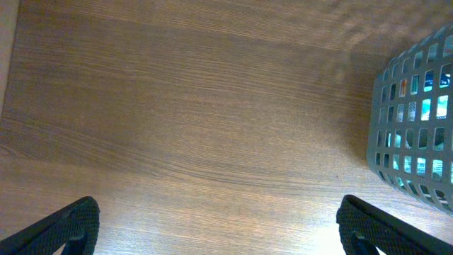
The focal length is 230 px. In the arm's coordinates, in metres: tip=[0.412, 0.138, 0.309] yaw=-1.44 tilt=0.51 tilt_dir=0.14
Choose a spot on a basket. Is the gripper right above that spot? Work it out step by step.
Basket: at (409, 152)
Where the gripper would land: (227, 156)
Offset right in the picture ≈ 0.244 m
Offset up in the picture ≈ 0.014 m
Picture right, in the arm's axes = (cos(yaw), sin(yaw)) = (cos(-1.44), sin(-1.44)) = (0.130, -0.991)
Picture up, in the arm's axes = (-sin(yaw), cos(yaw)) = (0.991, 0.130)
Move = offset right · picture right + offset up · picture up = 0.244 · (0.130, -0.991) + 0.014 · (0.991, 0.130) = (0.046, -0.240) m
New position = tip + move = (0.412, 0.138) + (0.046, -0.240) = (0.458, -0.102) m
Length of the move = √(0.046² + (-0.240)²) = 0.244 m
Lined up (within 0.02 m)? 0.244 ≥ 0.02, so no
